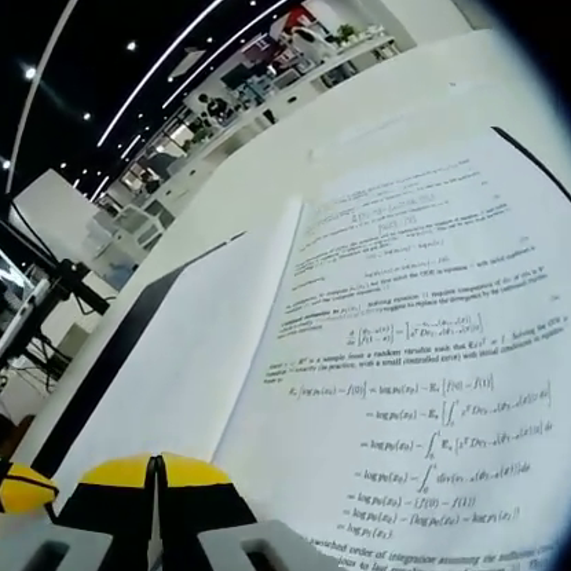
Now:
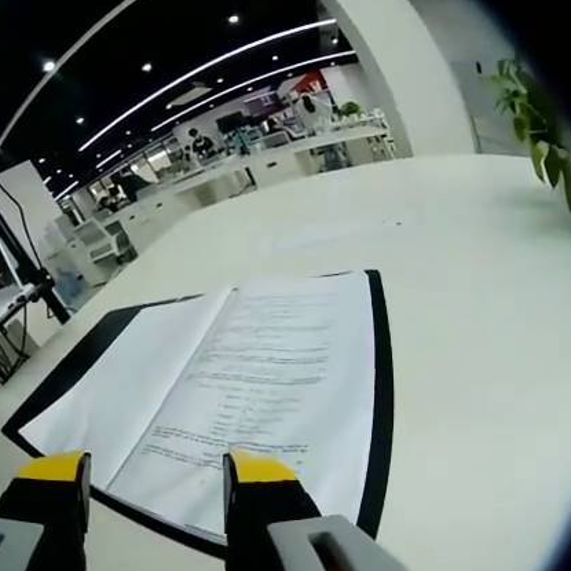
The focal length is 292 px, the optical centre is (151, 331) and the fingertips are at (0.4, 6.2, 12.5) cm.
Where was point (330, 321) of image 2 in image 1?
[495, 196]
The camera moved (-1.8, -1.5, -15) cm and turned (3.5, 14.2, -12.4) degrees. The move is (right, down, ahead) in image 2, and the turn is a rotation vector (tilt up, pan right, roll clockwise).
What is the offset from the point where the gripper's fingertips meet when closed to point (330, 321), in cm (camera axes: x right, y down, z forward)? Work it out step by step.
Match in image 1: (495, 196)
Lens distortion: too large to triangulate
Depth ≈ 24.1 cm
Right of the camera ≈ 17.1 cm
Down from the camera ≈ -1.0 cm
Offset = (right, down, depth) - fingertips = (17.1, -1.0, 24.1) - (0.4, 6.2, 12.5) = (16.7, -7.2, 11.6) cm
Between the fingers? no
